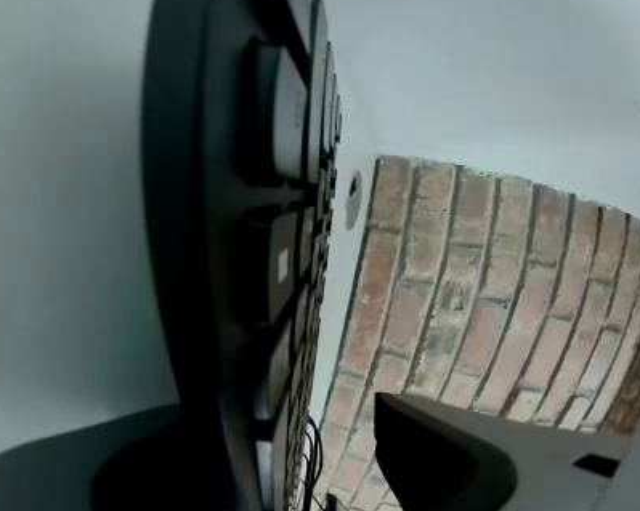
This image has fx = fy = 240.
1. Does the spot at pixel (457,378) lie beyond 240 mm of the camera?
Yes.
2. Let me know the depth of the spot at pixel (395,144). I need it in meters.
0.360 m.
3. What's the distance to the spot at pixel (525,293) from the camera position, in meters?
0.323 m.
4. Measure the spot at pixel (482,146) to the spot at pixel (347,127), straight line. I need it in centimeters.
20.8 cm.
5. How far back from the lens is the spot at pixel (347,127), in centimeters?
24.1 cm.
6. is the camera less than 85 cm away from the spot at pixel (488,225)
Yes.
